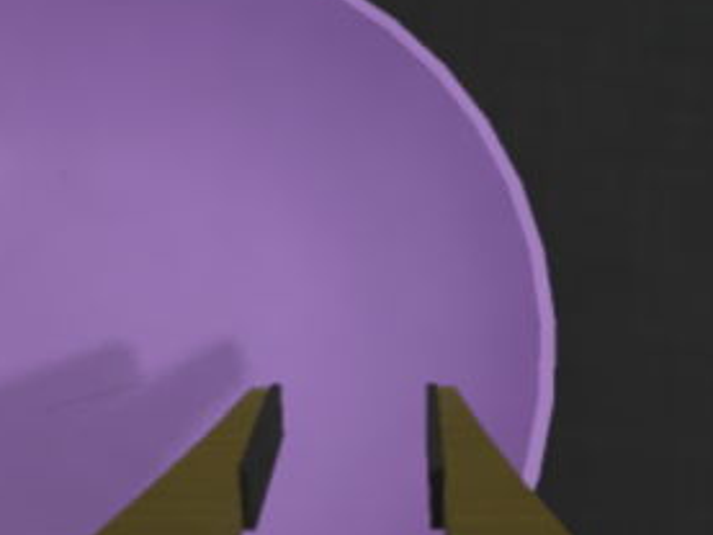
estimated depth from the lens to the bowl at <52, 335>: 20cm
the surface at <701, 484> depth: 20cm
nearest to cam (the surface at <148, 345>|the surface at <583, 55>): the surface at <148, 345>
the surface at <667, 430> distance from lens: 21cm
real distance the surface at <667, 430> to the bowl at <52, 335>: 15cm
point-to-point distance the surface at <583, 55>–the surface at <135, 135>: 13cm
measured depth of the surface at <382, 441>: 19cm
